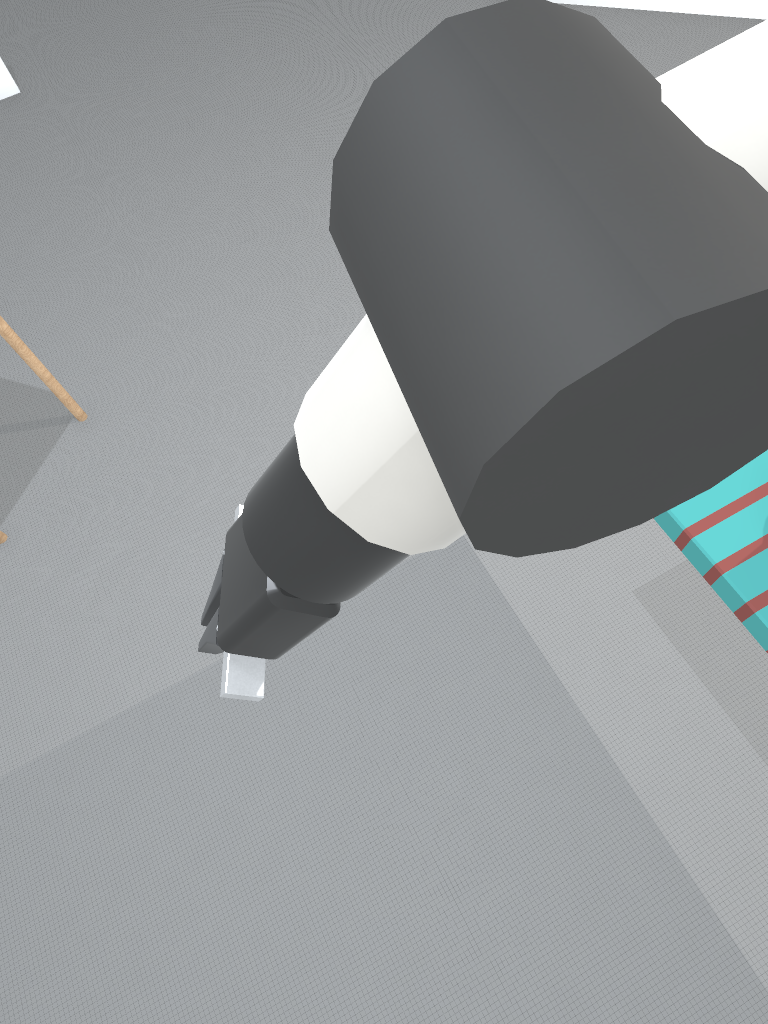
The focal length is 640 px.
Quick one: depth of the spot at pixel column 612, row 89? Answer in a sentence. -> The spot at pixel column 612, row 89 sits about 115 millimeters away.
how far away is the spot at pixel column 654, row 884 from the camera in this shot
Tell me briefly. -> 1133 millimeters.
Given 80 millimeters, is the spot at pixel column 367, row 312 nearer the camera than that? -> No
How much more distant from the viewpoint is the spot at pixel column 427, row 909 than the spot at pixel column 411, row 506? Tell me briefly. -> Roughly 988 millimeters farther from the camera.
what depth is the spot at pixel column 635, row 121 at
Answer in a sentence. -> The depth is 110 millimeters.
